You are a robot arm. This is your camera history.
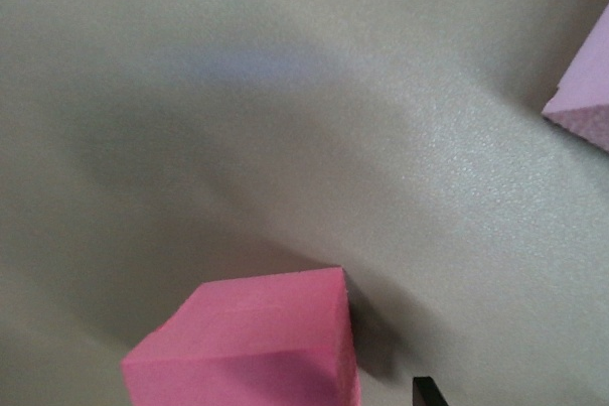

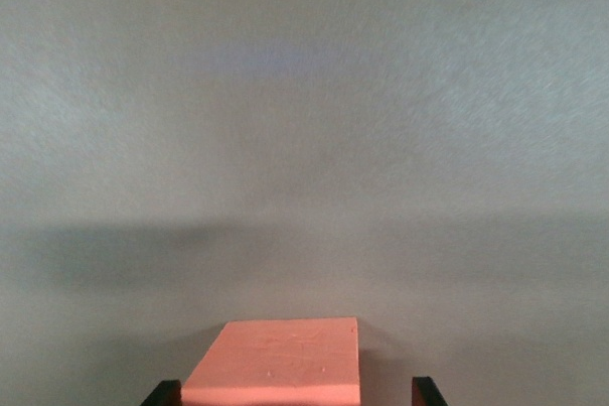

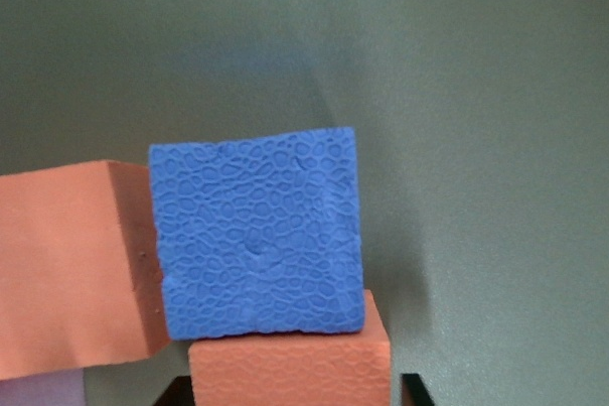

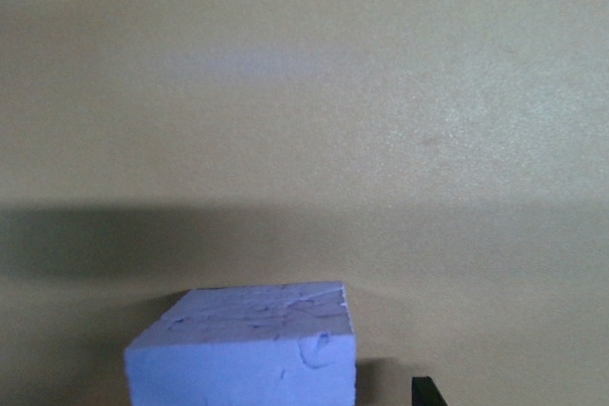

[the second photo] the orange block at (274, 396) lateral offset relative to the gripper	0.006 metres left
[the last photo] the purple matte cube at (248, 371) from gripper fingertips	0.067 metres
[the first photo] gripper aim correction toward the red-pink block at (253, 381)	0.008 metres left, 0.031 metres up
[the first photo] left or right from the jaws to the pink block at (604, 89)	right
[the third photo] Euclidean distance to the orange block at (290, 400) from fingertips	0.053 metres
